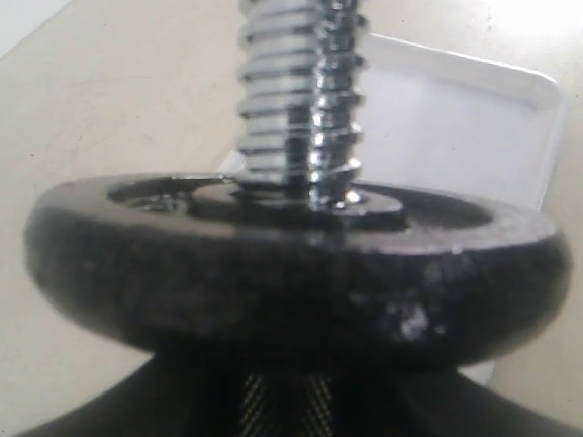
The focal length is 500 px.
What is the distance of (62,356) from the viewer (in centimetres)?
29.2

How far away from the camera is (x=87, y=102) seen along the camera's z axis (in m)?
0.433

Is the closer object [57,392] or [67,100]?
[57,392]

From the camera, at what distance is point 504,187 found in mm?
340

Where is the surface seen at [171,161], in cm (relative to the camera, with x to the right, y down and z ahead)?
(-9.3, -4.4, 38.1)

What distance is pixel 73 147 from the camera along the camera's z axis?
39.9cm

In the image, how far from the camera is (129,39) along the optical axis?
0.488m

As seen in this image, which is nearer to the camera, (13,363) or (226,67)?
(13,363)

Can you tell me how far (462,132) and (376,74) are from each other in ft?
0.315

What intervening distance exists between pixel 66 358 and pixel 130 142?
17.8cm

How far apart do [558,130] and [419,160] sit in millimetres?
105

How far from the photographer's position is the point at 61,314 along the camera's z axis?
304mm

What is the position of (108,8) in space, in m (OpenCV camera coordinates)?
(-0.195, -0.224, 0.527)

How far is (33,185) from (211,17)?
0.247 meters

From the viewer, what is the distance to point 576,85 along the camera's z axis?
399 mm

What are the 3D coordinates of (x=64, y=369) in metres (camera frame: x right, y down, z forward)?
(-0.130, 0.086, 0.288)

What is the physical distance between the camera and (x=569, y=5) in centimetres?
46.4

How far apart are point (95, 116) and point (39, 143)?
0.160 feet

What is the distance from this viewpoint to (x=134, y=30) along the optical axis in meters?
0.498

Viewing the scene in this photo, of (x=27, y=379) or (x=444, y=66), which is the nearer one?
(x=27, y=379)

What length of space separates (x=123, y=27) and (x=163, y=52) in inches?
2.66
